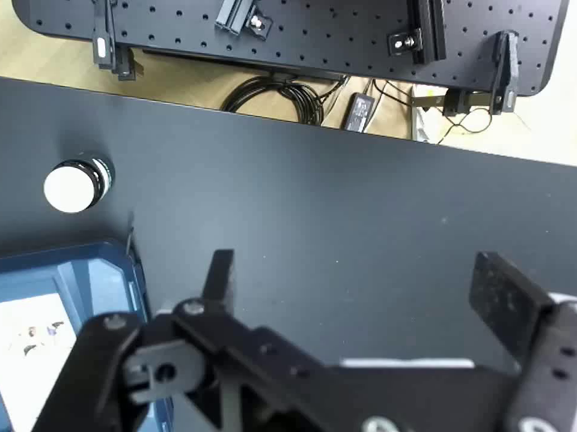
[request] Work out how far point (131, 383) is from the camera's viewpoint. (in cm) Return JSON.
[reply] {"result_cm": 10.6}
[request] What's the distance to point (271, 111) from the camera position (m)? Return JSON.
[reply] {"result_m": 1.460}
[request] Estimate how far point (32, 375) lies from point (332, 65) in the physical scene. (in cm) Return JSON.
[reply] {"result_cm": 57.2}
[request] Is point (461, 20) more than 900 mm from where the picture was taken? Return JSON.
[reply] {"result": false}
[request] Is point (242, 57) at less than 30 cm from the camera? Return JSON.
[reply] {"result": false}
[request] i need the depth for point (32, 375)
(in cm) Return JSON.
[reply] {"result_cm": 58.1}
